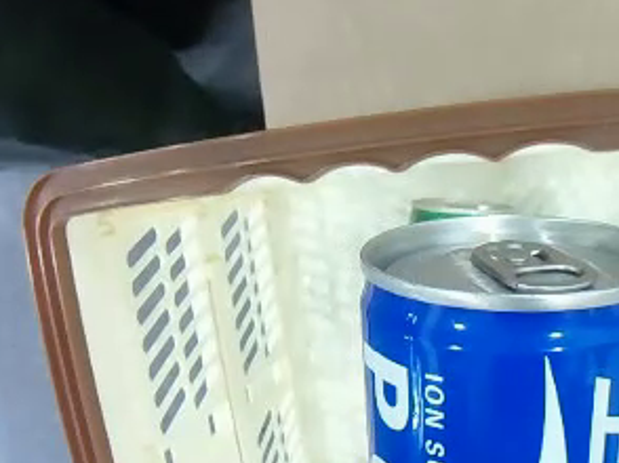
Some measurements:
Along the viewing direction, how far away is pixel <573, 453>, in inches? 4.0 inches
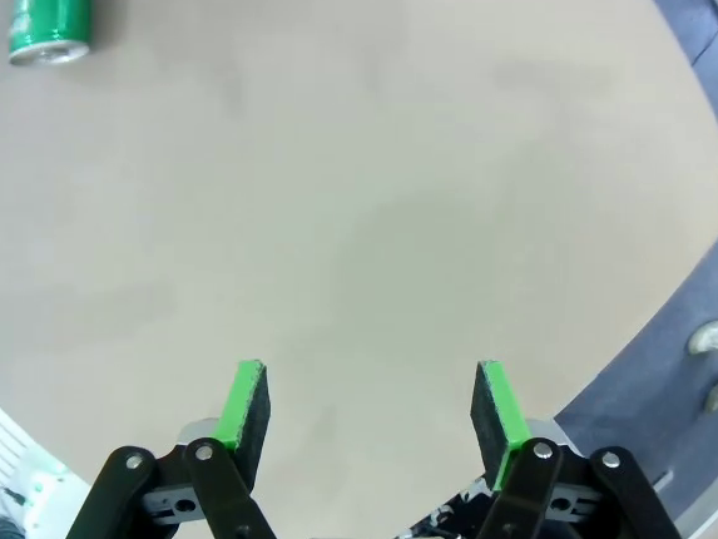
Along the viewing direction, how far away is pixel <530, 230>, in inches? 11.3 inches
